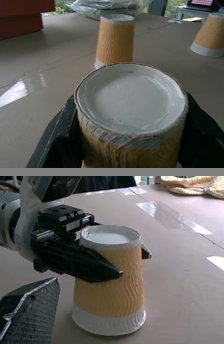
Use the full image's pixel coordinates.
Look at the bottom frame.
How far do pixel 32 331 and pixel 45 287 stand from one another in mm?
17

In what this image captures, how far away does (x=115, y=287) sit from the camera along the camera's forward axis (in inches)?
9.37

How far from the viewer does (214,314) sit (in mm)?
269

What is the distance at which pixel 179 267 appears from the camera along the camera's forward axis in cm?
34.9

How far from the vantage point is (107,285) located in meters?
0.24

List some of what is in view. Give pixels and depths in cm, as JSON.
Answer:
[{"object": "table", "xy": [191, 338], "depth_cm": 24.5}]

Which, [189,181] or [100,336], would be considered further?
[189,181]

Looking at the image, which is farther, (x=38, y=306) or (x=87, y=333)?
(x=87, y=333)

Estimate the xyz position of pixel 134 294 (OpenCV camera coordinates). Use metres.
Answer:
(0.021, 0.031, 0.248)

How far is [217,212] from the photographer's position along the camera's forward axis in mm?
521

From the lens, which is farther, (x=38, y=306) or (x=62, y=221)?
(x=62, y=221)

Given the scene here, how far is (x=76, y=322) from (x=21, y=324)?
20.0 cm

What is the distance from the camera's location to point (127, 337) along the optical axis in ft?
0.83

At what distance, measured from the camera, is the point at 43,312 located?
0.288 feet

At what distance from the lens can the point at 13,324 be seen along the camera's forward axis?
2.73 inches

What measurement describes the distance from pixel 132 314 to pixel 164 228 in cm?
24.5

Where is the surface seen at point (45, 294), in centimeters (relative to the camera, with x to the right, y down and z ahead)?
(-2.2, 1.1, 9.1)

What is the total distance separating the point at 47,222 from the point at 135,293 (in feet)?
0.34
